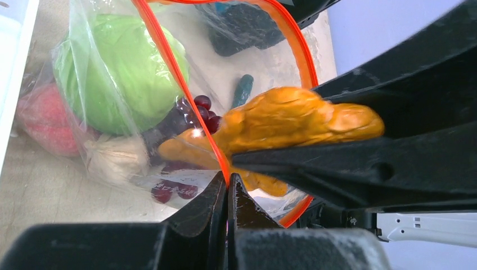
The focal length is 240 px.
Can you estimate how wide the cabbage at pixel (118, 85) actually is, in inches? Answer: Probably around 3.0in.
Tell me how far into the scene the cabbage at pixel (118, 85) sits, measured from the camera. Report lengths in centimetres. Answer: Somewhere near 16.5cm.
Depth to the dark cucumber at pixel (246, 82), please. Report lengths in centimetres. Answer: Close to 45.3cm.
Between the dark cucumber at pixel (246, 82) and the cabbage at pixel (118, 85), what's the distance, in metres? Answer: It comes to 0.309m.
